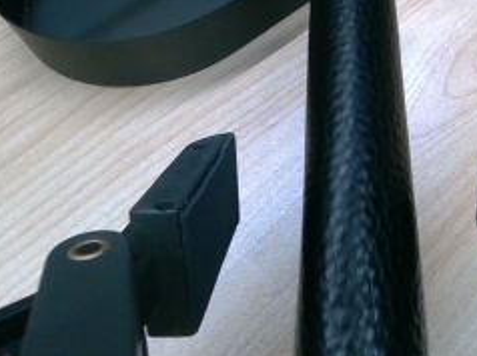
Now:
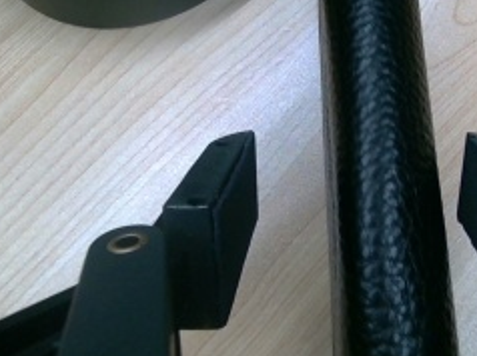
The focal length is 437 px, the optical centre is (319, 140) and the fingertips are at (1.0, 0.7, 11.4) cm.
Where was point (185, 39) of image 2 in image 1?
[185, 98]
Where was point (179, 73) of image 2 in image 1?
[175, 129]
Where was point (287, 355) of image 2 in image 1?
out of view
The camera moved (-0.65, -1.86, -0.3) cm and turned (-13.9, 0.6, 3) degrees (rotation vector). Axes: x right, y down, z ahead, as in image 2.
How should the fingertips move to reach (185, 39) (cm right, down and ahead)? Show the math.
In image 1: (185, 98)
Lens distortion: small
With the camera's turn undone = (185, 98) rotated by (13.9, -0.6, -3) degrees = (168, -6)
Parallax in y = -6 - 39 = -45 px
Pixels from centre = -6 - 140 = -146 px
Depth = (focal length * move down - pixels from centre * move ahead) / parallax = (437 * (-1.86) - (-146) * (-0.3)) / (-45) = (-812.82 - 43.8) / (-45) = -856.62 / (-45) = 19.0 cm
Right of the camera = (x - centre x) * depth / focal length = (185 - 319) * 19.0 / 437 = -5.8 cm
Down from the camera = (y - centre y) * depth / focal length = (39 - 140) * 19.0 / 437 = -4.4 cm
From the fingertips = (right, down, depth) - fingertips = (-5.8, -4.4, 19.0) - (1.0, 0.7, 11.4) = (-6.8, -5.1, 7.6) cm
Between the fingers? no
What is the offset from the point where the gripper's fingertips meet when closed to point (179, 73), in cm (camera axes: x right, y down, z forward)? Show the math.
In image 1: (175, 129)
Lens distortion: small
With the camera's turn undone = (175, 129) rotated by (13.9, -0.6, -3) degrees = (162, 28)
Parallax in y = 28 - 73 = -45 px
Pixels from centre = 28 - 140 = -112 px
Depth = (focal length * move down - pixels from centre * move ahead) / parallax = (437 * (-1.86) - (-112) * (-0.3)) / (-45) = (-812.82 - 33.6) / (-45) = -846.42 / (-45) = 18.8 cm
Right of the camera = (x - centre x) * depth / focal length = (179 - 319) * 18.8 / 437 = -6.0 cm
Down from the camera = (y - centre y) * depth / focal length = (73 - 140) * 18.8 / 437 = -2.9 cm
From the fingertips = (right, down, depth) - fingertips = (-6.0, -2.9, 18.8) - (1.0, 0.7, 11.4) = (-7.0, -3.6, 7.4) cm
Between the fingers? no
